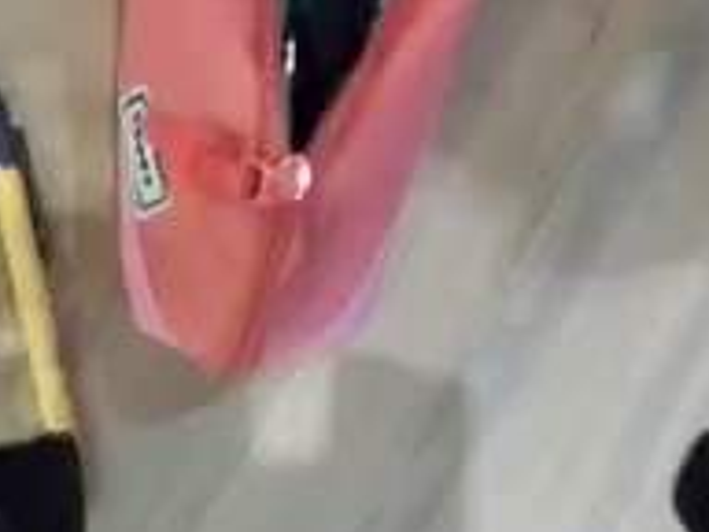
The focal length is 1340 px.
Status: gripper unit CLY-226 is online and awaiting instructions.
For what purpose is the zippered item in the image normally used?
Holding small items, such as stationery

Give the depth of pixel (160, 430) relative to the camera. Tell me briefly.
Estimated at 432 mm.

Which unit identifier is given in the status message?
CLY-226

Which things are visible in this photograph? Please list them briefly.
A pink zippered pouch, a yellow and black object, a grey surface

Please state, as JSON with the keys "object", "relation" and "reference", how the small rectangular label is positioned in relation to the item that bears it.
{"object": "small rectangular label", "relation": "on", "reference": "pink pouch"}

